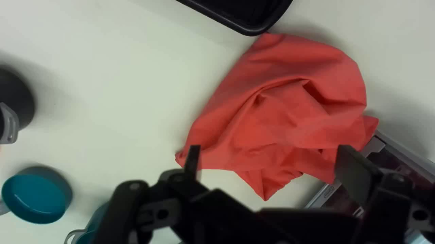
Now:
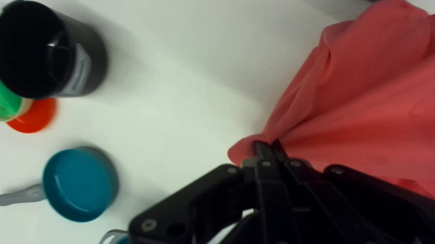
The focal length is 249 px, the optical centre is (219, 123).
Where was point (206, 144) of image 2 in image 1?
[138, 153]
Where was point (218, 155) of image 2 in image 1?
[149, 160]
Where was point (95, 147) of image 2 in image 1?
[43, 166]
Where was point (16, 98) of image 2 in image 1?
out of view
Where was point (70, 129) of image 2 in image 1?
[15, 154]
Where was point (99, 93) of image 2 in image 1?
[35, 124]
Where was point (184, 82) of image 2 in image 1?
[109, 108]
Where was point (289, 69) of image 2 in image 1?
[194, 92]
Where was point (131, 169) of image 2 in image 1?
[80, 179]
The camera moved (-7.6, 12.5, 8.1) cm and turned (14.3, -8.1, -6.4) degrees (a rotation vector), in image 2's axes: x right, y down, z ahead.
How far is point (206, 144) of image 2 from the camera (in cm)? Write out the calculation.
In image 1: (138, 153)
Lens distortion: small
With the camera's turn undone = (138, 153) rotated by (-14.3, 8.1, 6.4) degrees = (166, 209)
Disparity in y = 209 − 144 = 65 px
Pixels from centre = 209 − 123 = 86 px
Depth = (focal length × move down − pixels from centre × move ahead) ÷ disparity = (249 × 12.5 − 86 × 8.1) ÷ 65 = (3112.5 − 696.6) ÷ 65 = 2415.9 ÷ 65 = 37.2 cm
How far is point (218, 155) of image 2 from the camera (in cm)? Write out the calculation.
In image 1: (149, 160)
Lens distortion: small
With the camera's turn undone = (149, 160) rotated by (-14.3, 8.1, 6.4) degrees = (175, 218)
Disparity in y = 218 − 155 = 63 px
Pixels from centre = 218 − 123 = 95 px
Depth = (focal length × move down − pixels from centre × move ahead) ÷ disparity = (249 × 12.5 − 95 × 8.1) ÷ 63 = (3112.5 − 769.5) ÷ 63 = 2343 ÷ 63 = 37.2 cm
